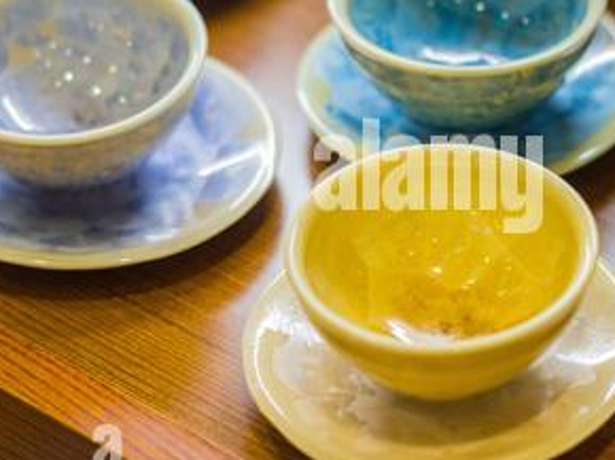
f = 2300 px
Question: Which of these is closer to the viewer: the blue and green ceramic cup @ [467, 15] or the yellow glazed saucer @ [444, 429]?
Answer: yellow glazed saucer

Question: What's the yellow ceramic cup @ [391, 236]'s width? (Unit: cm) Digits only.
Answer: 8.7

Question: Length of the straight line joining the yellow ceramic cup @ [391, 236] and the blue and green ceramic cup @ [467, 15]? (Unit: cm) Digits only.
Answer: 14.5

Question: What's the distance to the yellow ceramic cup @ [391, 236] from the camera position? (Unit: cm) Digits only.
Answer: 66.4

